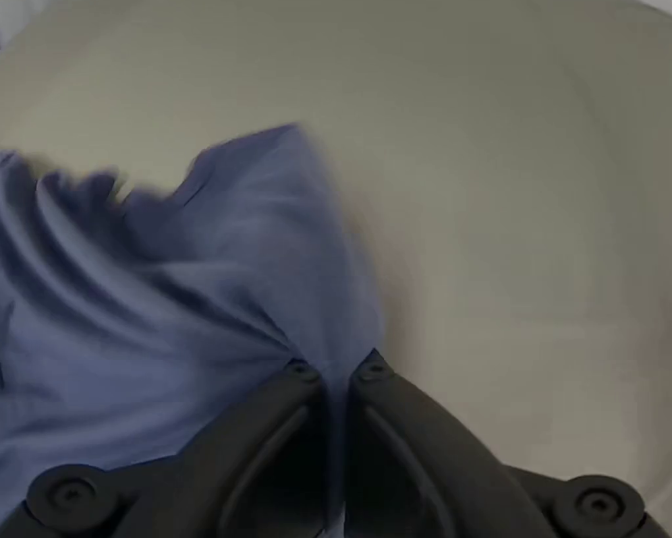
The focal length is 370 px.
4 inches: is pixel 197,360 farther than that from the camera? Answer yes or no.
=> Yes
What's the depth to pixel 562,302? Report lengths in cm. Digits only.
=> 23.1
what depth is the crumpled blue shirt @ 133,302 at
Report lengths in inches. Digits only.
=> 7.8
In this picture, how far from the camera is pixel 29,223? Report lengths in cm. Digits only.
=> 21.9
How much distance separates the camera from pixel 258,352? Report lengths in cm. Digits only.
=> 19.5
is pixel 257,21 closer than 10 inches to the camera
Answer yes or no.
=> No
